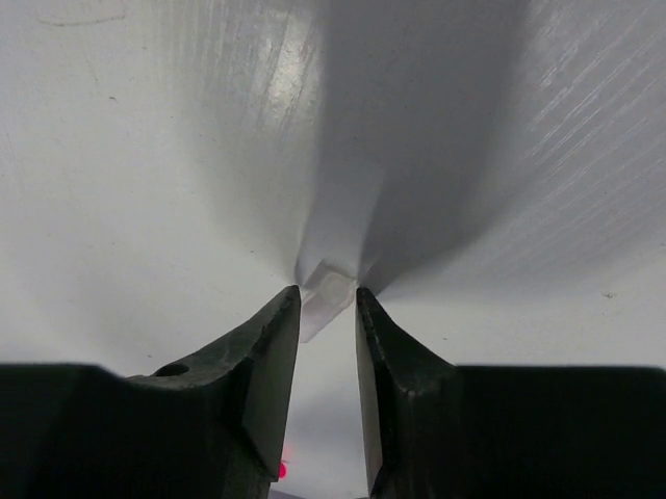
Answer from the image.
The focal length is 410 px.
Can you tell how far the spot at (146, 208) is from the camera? Roughly 13.3 centimetres
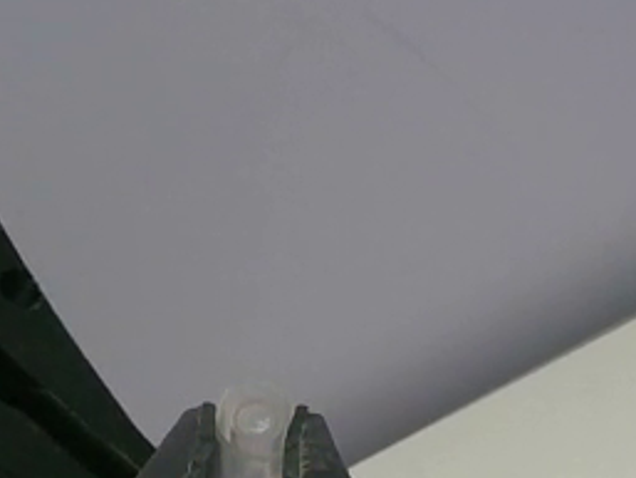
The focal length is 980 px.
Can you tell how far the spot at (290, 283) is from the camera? Roughly 71.1 centimetres
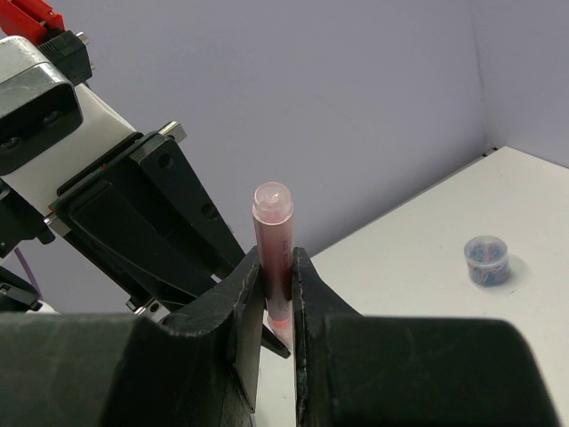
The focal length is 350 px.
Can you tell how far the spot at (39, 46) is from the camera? Roughly 13.4 centimetres
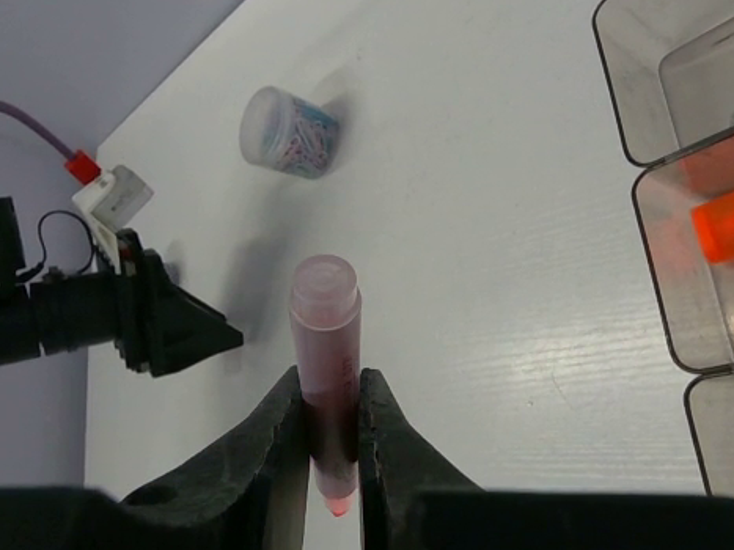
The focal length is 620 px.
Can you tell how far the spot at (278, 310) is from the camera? Roughly 50.8 centimetres
